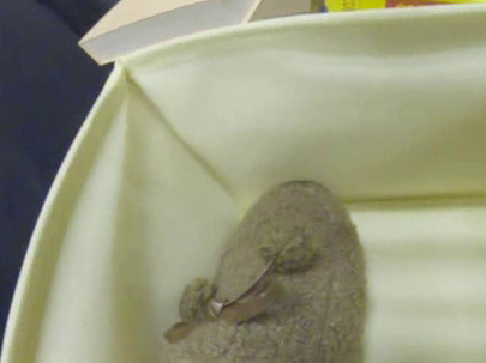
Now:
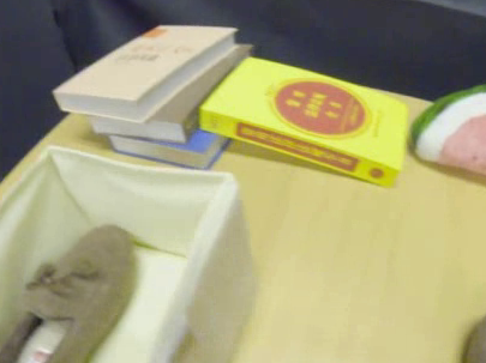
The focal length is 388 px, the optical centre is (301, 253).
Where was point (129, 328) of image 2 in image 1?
[399, 347]
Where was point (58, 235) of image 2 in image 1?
[189, 226]
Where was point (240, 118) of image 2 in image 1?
out of view
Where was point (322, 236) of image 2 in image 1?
out of view
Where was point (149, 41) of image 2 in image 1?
out of view
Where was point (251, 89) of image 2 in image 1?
out of view
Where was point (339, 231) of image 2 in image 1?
out of view
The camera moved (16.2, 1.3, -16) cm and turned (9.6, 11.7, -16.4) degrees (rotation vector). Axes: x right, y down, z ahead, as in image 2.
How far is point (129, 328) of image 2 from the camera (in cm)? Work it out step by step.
Match in image 1: (399, 347)
Lens distortion: too large to triangulate
Depth: about 35.5 cm
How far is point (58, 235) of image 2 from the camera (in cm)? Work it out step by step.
Match in image 1: (189, 226)
Lens distortion: too large to triangulate
Depth: about 33.9 cm
